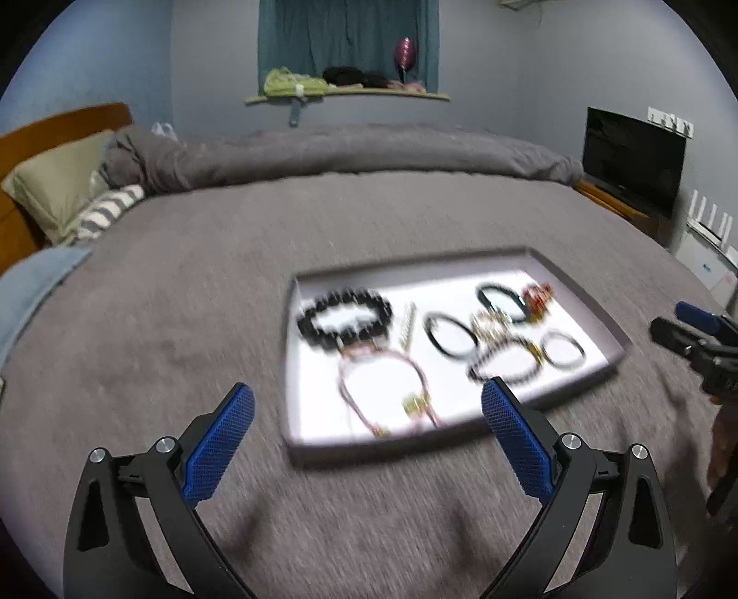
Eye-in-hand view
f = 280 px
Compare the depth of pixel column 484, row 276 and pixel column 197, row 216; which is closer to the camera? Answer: pixel column 484, row 276
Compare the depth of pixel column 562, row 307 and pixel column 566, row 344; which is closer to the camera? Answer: pixel column 566, row 344
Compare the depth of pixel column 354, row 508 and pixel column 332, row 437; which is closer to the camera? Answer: pixel column 354, row 508
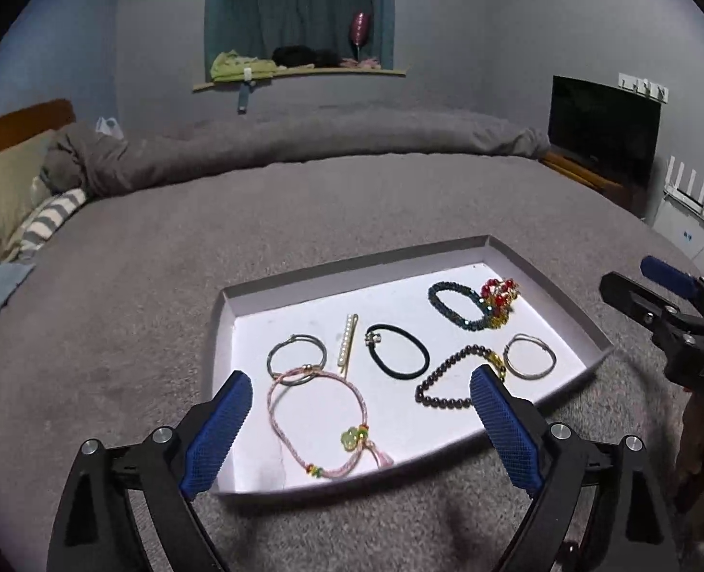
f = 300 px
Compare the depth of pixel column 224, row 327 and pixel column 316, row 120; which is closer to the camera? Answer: pixel column 224, row 327
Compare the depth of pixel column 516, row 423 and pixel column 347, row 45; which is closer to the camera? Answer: pixel column 516, row 423
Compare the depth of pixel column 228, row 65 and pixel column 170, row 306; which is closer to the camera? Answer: pixel column 170, row 306
